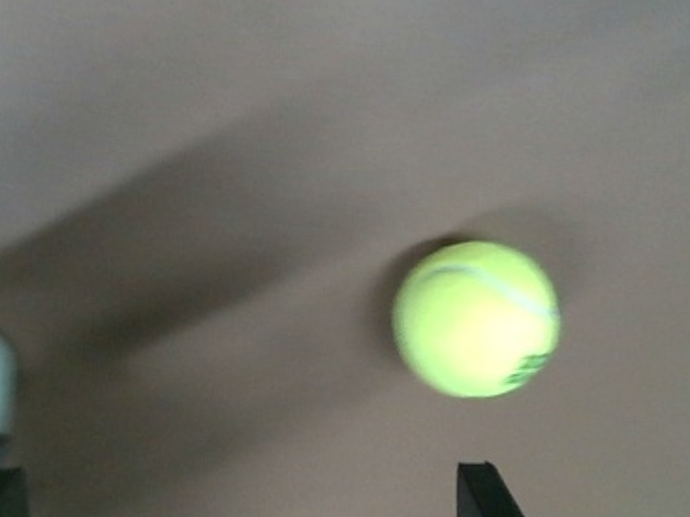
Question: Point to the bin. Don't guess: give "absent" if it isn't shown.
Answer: absent

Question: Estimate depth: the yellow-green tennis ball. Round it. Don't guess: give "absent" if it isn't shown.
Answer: Roughly 0.31 m

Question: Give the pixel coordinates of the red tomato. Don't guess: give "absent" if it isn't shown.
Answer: absent

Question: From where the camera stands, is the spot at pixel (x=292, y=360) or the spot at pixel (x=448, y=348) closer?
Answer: The spot at pixel (x=448, y=348)

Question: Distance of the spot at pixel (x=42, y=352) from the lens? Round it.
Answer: Roughly 0.35 m

